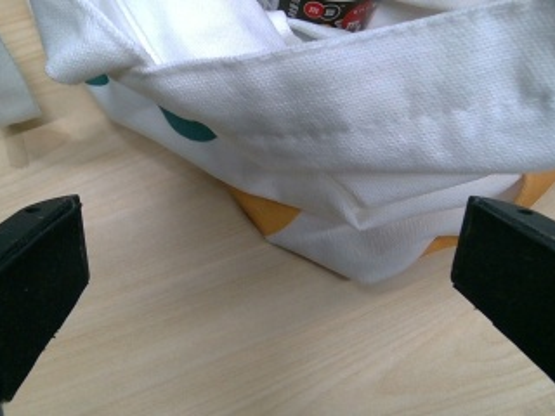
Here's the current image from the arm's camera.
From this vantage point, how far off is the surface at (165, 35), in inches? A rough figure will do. 5
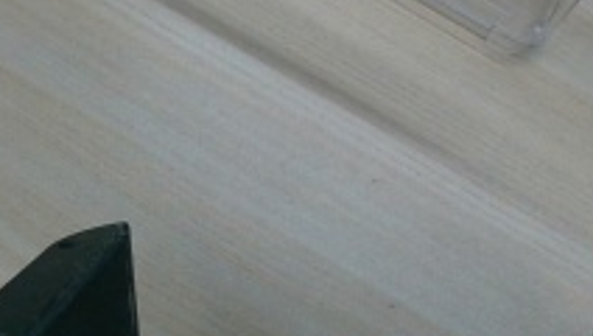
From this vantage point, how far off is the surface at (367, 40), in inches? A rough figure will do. 6
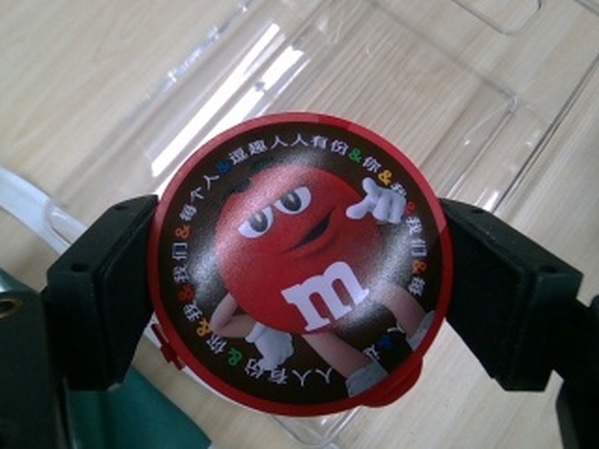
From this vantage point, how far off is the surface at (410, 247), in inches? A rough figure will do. 3
